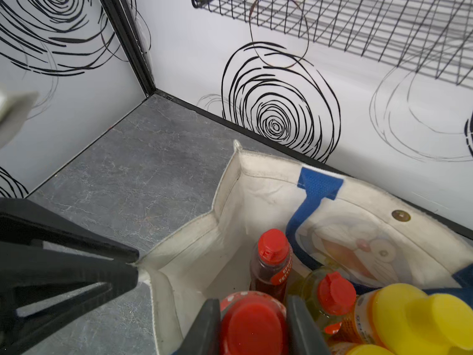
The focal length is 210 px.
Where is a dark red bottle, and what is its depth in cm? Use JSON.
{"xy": [271, 258], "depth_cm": 19.4}
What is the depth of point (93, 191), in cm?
46.6
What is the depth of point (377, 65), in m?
0.333
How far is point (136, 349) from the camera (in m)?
0.323
